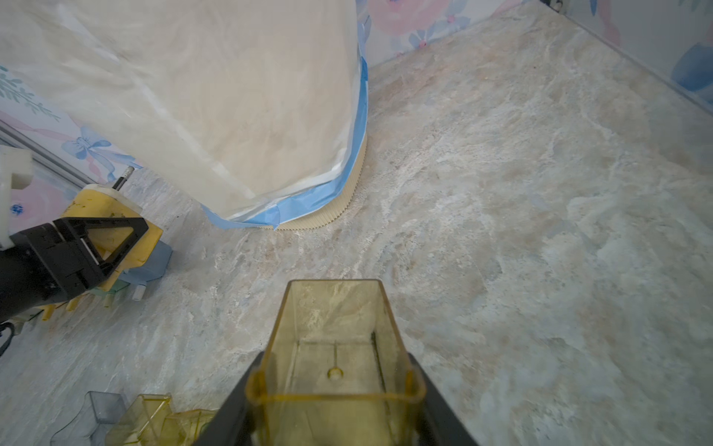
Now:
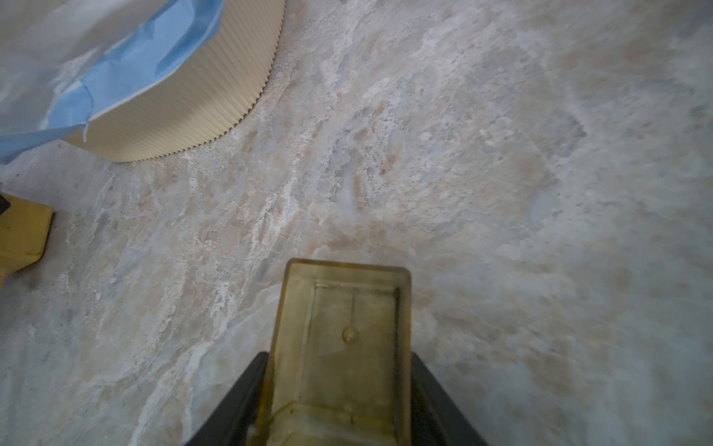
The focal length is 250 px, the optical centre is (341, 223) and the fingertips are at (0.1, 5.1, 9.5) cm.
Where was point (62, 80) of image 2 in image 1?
[271, 203]
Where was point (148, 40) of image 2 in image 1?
[310, 194]
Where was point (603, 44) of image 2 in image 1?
[517, 231]
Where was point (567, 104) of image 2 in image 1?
[497, 256]
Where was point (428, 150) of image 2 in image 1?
[431, 263]
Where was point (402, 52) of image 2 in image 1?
[425, 207]
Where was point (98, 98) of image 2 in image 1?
[283, 213]
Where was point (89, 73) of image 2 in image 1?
[281, 202]
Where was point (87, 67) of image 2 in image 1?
[282, 200]
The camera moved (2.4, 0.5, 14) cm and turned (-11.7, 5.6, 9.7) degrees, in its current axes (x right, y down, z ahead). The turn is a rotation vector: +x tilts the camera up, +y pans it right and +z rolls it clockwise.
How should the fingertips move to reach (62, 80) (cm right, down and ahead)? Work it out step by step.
Match in image 1: (271, 203)
Lens distortion: small
Without the rotation = (271, 203) rotated by (11.7, -5.6, -9.7) degrees = (234, 164)
Disparity in x = 234 - 62 = 172 px
Pixels from centre = 234 - 341 = -107 px
Depth = (focal length * move right - pixels from centre * move ahead) / disparity = (250 * 2.4 - (-107) * 14) / 172 = (600 - (-1498)) / 172 = 2098 / 172 = 12.2 cm
Right of the camera ≈ -13.6 cm
Down from the camera ≈ -6.6 cm
From the fingertips = (right, down, depth) - fingertips = (-13.6, -6.6, 12.2) - (0.1, 5.1, 9.5) = (-13.7, -11.7, 2.7) cm
Between the fingers? no
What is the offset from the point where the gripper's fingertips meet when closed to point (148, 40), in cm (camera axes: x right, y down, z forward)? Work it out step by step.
Match in image 1: (310, 194)
Lens distortion: small
Without the rotation = (310, 194) rotated by (11.7, -5.6, -9.7) degrees = (274, 148)
Disparity in x = 274 - 148 = 126 px
Pixels from centre = 274 - 341 = -67 px
Depth = (focal length * move right - pixels from centre * move ahead) / disparity = (250 * 2.4 - (-67) * 14) / 126 = (600 - (-938)) / 126 = 1538 / 126 = 12.2 cm
Right of the camera ≈ -9.4 cm
Down from the camera ≈ -8.4 cm
From the fingertips = (right, down, depth) - fingertips = (-9.4, -8.4, 12.2) - (0.1, 5.1, 9.5) = (-9.5, -13.5, 2.7) cm
Between the fingers? no
